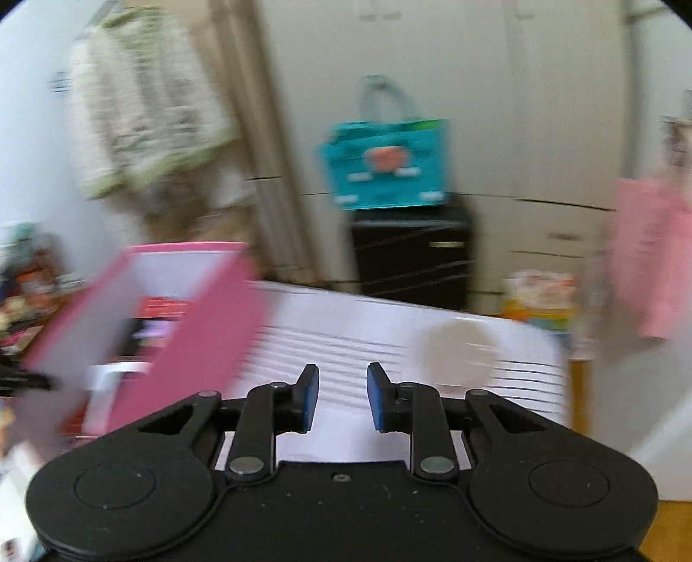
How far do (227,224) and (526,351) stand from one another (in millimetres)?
1150

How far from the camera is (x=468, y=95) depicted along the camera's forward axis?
69.1cm

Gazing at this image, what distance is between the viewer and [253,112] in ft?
3.360

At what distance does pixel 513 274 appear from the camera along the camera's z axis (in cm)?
101.0

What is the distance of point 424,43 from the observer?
629mm

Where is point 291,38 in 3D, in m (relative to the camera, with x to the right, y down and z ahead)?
(-0.145, -0.772, 0.711)

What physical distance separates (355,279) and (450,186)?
0.405 metres

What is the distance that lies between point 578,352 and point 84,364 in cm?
130.4

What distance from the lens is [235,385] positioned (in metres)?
0.322

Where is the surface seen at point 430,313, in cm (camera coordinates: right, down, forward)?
(10.1, 1.5, 35.7)

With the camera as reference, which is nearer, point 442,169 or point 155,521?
point 155,521

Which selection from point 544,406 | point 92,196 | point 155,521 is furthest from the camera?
point 92,196

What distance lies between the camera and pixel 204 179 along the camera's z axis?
1.157 meters

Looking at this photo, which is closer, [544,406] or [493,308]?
[544,406]

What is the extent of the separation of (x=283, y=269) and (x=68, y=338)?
4.112ft

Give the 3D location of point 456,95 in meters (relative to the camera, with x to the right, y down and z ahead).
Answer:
(0.311, -0.553, 0.704)

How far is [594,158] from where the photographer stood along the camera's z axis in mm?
646

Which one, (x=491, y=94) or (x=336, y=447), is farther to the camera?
(x=491, y=94)

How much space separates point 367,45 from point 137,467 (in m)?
0.971

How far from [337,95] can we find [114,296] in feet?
2.618

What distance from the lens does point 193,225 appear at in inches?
48.50

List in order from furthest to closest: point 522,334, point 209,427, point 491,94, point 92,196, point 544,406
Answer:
1. point 92,196
2. point 491,94
3. point 522,334
4. point 544,406
5. point 209,427

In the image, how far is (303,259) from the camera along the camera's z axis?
143.2 centimetres
